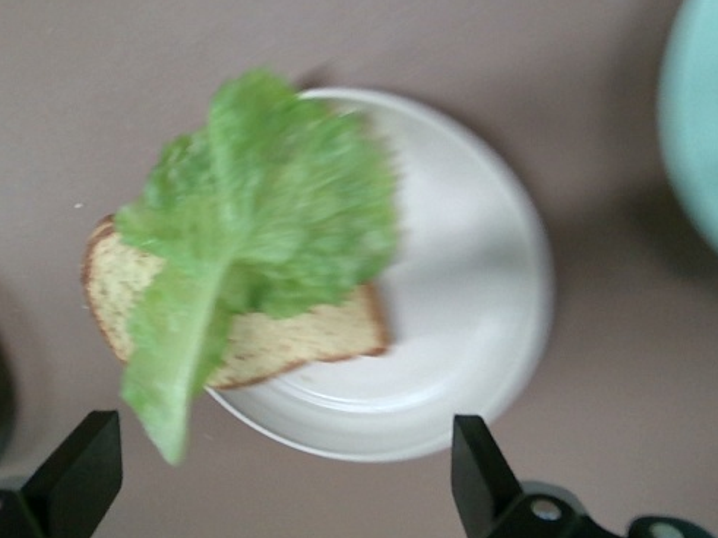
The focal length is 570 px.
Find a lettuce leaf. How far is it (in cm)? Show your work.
Position in the image: (265, 208)
Edge pixels: (154, 170), (290, 314)
Size in the image = √((290 − 154)² + (314 − 170)²) = 198 px
Actual size ≈ 7.3 cm
Distance from the camera = focal length × actual size ÷ size in the image = 570 × 7.3 ÷ 198 = 21.0 cm
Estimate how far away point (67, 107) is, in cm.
31.9
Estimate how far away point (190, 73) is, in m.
0.296
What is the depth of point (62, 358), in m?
0.372
